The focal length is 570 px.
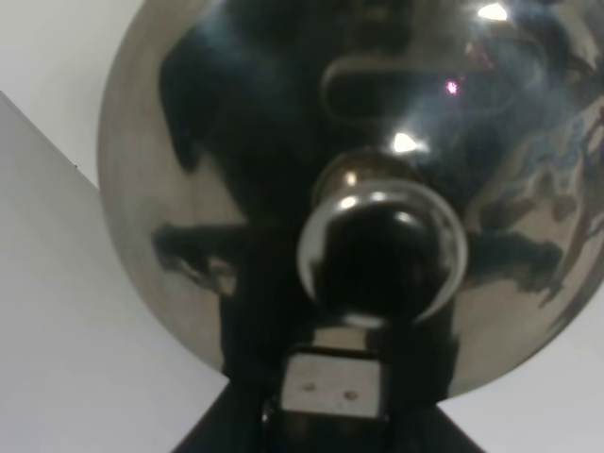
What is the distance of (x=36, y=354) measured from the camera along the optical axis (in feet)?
1.184

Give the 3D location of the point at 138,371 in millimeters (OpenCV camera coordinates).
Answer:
(-111, 102, 396)

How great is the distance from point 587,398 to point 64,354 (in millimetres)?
303

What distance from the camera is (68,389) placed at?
367mm

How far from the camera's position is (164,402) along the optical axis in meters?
0.400

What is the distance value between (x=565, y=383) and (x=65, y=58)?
0.925ft

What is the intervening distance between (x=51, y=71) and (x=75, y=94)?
1.5cm

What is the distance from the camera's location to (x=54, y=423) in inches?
14.05

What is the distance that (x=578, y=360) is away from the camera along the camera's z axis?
0.261m

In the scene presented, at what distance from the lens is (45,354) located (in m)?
0.364

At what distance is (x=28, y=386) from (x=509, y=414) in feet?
0.912

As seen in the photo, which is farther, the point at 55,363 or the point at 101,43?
the point at 55,363

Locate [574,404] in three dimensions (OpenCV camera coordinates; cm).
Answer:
(13.2, 8.8, 28.1)

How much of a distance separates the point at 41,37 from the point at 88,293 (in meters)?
0.182

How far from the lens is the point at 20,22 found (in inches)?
10.52

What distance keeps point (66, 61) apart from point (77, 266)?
0.529 feet

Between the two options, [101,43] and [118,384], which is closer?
[101,43]

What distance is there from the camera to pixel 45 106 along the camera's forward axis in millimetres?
305

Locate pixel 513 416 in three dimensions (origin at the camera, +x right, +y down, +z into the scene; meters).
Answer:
(0.110, 0.100, 0.298)

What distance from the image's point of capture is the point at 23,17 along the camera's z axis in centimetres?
26.4
